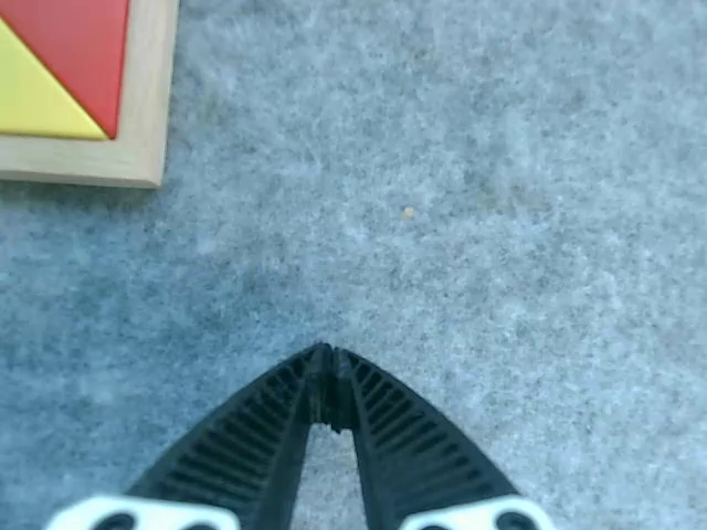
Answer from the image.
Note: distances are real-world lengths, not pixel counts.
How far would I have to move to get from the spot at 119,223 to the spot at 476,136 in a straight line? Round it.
About 10 cm.
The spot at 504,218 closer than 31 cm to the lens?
Yes.
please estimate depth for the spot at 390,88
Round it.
About 14 cm.
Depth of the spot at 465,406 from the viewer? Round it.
About 13 cm.
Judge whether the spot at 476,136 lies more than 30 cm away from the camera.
No.
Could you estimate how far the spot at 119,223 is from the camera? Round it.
About 13 cm.
